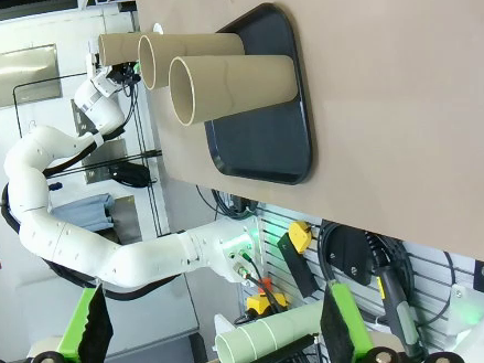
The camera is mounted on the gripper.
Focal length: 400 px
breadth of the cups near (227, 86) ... 7.3 centimeters
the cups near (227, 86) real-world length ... 16.7 centimeters
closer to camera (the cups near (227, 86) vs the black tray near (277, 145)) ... the cups
